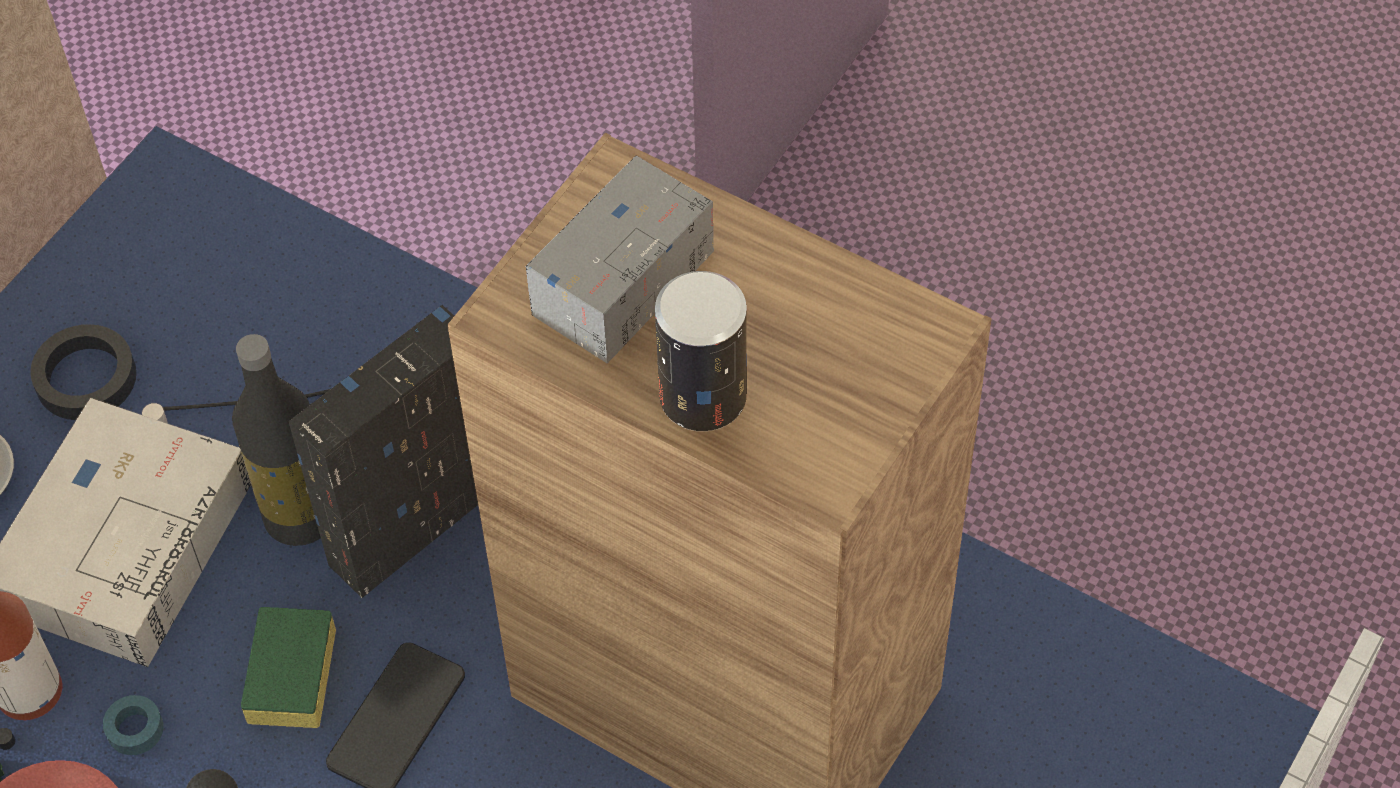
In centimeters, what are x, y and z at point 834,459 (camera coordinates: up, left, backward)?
(-4.9, -10.0, -190.8)

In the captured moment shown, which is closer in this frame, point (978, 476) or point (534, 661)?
point (534, 661)

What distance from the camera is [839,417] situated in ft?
6.329

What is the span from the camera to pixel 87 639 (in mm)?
2527

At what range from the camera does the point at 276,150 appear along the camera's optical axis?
3973 millimetres

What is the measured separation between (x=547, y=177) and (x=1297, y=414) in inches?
46.48

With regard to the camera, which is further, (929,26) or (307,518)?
(929,26)

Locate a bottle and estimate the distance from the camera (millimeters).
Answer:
(272, 445), 2444 millimeters

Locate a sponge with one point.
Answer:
(288, 667)

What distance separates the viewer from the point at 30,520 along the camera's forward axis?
2.546m

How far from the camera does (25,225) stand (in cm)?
300.6

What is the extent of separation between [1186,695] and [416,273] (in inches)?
36.95

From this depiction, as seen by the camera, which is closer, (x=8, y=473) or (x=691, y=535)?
(x=691, y=535)

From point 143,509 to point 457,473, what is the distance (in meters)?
0.315

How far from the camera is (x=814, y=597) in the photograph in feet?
6.480

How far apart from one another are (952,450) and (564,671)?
1.644ft

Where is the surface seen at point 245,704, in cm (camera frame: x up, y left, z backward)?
(-29.9, 43.7, -246.1)

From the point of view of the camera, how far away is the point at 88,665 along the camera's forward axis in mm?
2530

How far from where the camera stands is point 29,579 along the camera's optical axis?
2.509m
